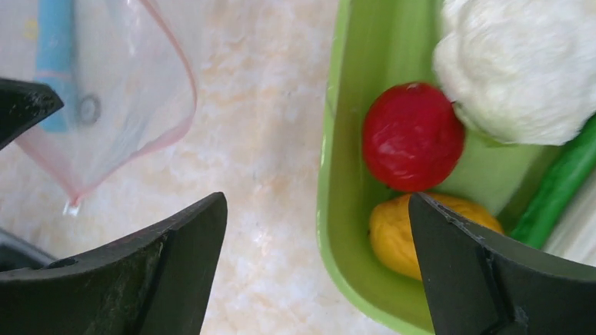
[request] Compared with the tomato at pixel (413, 129), which side is the white cauliflower on in the image, left or right?
[reply] right
[request] Vertically in the frame, which direction is the tomato at pixel (413, 129) from the white cauliflower: down or up?
[reply] down
[request] Is it true that advancing the gripper 150 mm would make its fingertips overshoot the tomato at pixel (413, 129)? Yes or no?
[reply] yes
